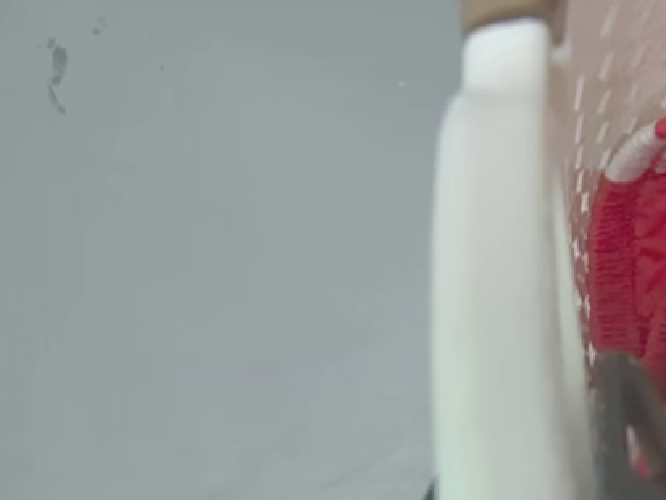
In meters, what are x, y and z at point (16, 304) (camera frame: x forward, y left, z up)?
(0.473, 0.158, -0.030)

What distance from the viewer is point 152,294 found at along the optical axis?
44.3 centimetres

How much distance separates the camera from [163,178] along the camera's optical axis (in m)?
0.460

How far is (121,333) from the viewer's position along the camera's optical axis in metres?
0.445

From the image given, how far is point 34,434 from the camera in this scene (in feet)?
1.461

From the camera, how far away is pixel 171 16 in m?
0.490

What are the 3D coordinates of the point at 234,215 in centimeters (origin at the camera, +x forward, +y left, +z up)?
(43.1, 4.6, 1.7)

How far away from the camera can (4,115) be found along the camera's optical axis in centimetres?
51.5

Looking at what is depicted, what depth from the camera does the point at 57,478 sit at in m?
0.434

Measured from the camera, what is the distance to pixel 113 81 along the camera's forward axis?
494 mm

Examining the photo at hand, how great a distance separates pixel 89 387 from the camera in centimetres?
44.3
